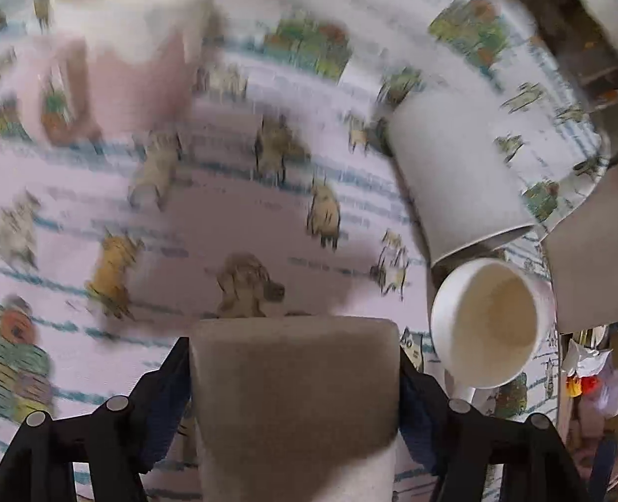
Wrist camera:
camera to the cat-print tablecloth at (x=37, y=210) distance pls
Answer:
113 mm
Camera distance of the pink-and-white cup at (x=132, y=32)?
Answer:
81 mm
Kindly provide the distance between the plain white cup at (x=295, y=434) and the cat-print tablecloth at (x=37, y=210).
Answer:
162 mm
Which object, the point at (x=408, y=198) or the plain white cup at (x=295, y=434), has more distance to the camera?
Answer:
the point at (x=408, y=198)
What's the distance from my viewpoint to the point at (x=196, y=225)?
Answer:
150 mm
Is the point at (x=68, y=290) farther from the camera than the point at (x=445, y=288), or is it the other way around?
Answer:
the point at (x=445, y=288)
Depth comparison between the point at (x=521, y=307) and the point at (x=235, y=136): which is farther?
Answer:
the point at (x=235, y=136)
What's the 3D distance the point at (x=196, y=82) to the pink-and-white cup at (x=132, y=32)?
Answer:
102 mm
